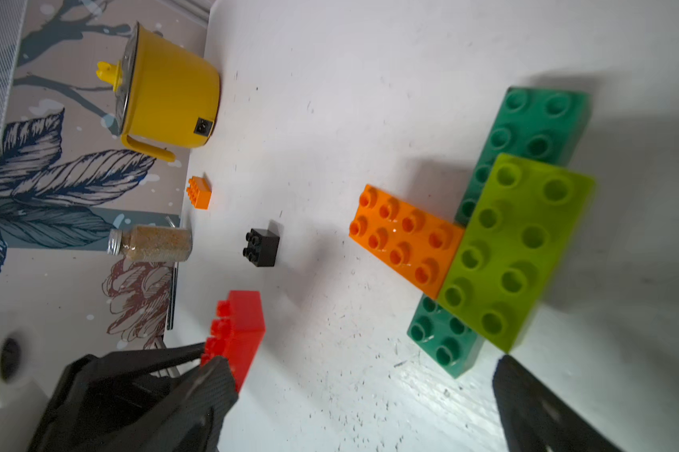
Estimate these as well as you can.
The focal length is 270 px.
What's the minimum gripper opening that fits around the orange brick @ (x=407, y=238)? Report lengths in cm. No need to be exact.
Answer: 3
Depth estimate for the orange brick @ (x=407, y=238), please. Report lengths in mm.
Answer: 133
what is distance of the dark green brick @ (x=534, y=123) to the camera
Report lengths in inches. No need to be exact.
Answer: 4
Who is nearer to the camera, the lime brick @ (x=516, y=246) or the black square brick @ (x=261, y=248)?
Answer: lime brick
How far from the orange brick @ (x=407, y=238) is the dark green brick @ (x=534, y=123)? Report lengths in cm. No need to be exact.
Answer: 7
